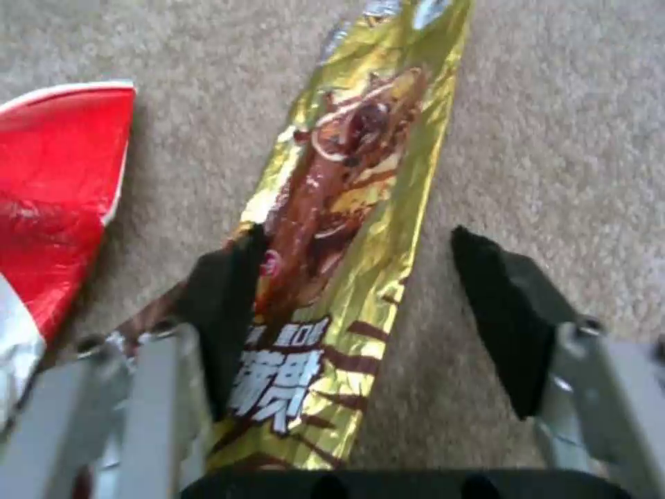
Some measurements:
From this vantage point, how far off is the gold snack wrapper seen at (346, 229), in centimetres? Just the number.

12.4

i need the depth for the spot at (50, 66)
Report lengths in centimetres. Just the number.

16.2

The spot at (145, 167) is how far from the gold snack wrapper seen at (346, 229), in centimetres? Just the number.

8.9

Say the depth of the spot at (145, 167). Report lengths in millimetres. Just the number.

142

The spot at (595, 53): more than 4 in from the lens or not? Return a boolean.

true

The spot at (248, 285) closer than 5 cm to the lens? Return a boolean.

false

